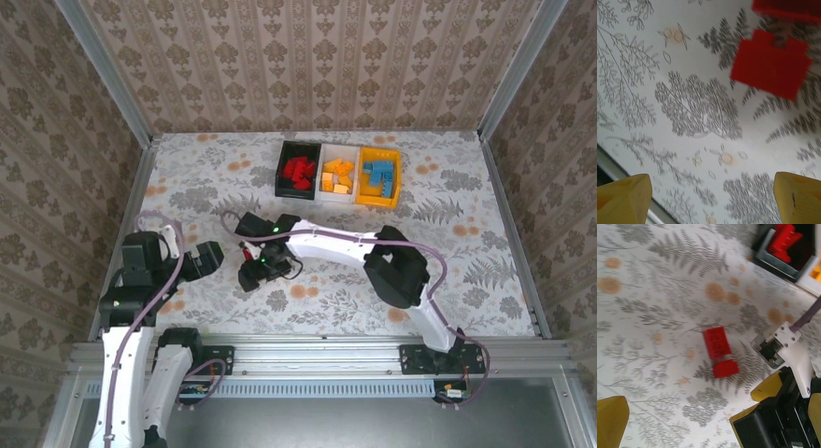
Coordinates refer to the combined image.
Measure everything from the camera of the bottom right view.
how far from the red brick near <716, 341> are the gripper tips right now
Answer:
~8.1 inches.
